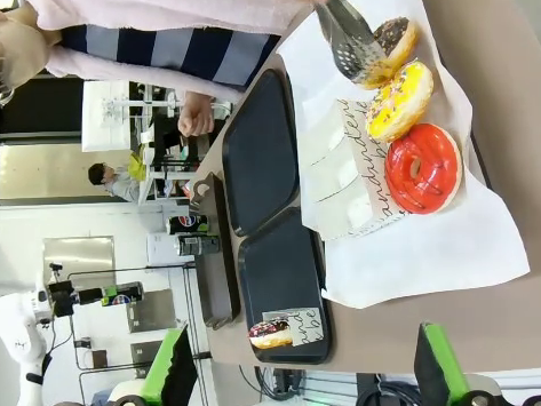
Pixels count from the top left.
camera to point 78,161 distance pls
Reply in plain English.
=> By my estimate, point 78,161 is 12.1 feet from the camera.
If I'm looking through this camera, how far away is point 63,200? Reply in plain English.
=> The scene depth at point 63,200 is 11.5 feet.
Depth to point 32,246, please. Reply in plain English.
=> Relative to the camera, point 32,246 sits at a depth of 10.8 feet.
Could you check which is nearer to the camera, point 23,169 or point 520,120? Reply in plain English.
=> Looking at point 23,169 and point 520,120, what sits nearer the lens is point 520,120.
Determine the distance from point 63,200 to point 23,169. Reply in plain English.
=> The real-world distance between point 63,200 and point 23,169 is approximately 1.8 feet.
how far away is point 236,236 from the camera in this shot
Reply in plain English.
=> The estimated depth of point 236,236 from the camera is 2.9 feet.
